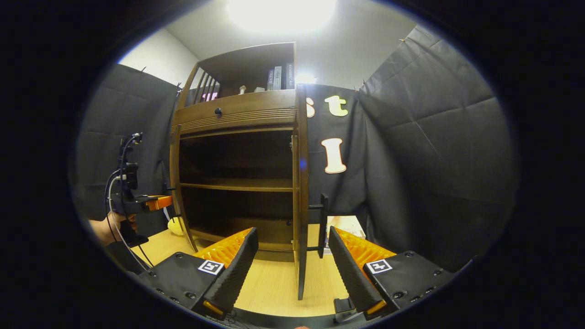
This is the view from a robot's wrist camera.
For the drawer knob seen at x=219, y=110 versus the spot at pixel x=406, y=241, the deeper object is the spot at pixel x=406, y=241.
The spot at pixel x=351, y=161 is at a depth of 120.2cm.
The drawer knob seen at x=219, y=110 and the spot at pixel x=256, y=274 are 71.8cm apart.
Along the viewing axis, the spot at pixel x=357, y=76 lies beyond the spot at pixel x=390, y=139 by 48.4cm.
The depth of the spot at pixel x=391, y=184 is 78.9cm.
A straight line from the spot at pixel x=390, y=139 to the spot at pixel x=406, y=241 would be 74.1cm long.
